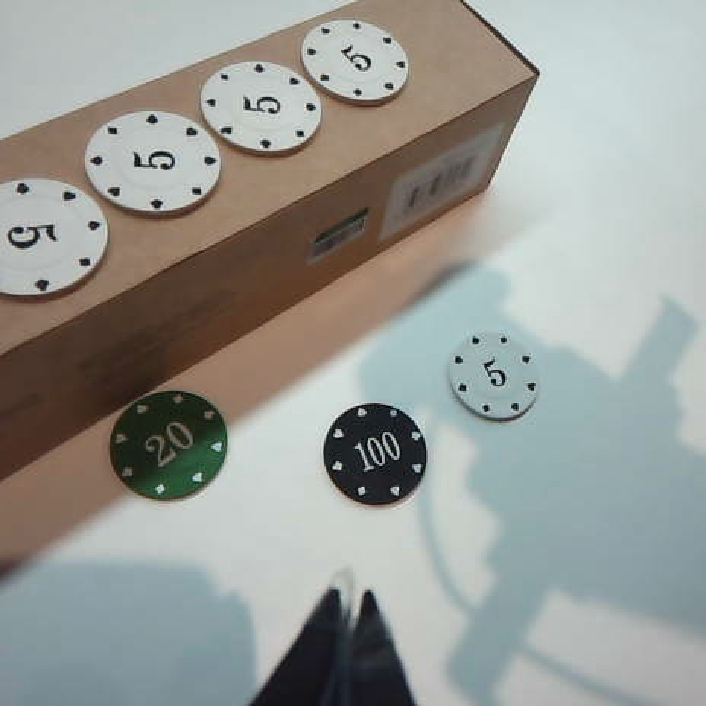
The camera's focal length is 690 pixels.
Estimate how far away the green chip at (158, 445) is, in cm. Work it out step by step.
Actual span ≈ 3.8 cm
Edge pixels: (110, 445), (225, 445)
Span in the image = 225 − 110 = 115 px
Depth = focal length × actual span ÷ span in the image = 690 × 3.8 ÷ 115 = 22.8 cm
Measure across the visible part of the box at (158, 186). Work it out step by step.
Actual span ≈ 8.9 cm
Edge pixels: (106, 99), (245, 331)
Span in the image = √((245 − 106)² + (331 − 99)²) = 270 px
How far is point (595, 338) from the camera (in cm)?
30.2
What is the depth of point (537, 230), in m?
0.321
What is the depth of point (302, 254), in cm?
24.7
